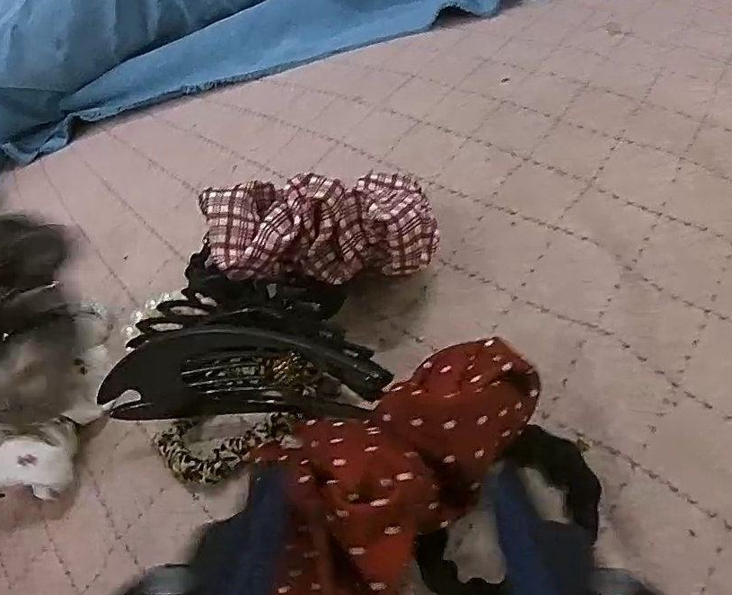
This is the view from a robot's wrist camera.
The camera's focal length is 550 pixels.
how far away is point x=78, y=155 from the camera in this shot
Round it. Say it as you would aloud.
Answer:
forty-three centimetres
Where along the depth axis is point x=83, y=378, counting from the camera? Round it. Say it as you would aloud.
Answer:
twenty-two centimetres
Point x=577, y=240: less than 9 centimetres from camera?
Answer:
no
point x=60, y=566 or point x=437, y=428 nearer to camera
Answer:
point x=437, y=428
What's the camera depth reading for point x=709, y=310? Round it. Say it as you would aloud.
Answer:
sixteen centimetres
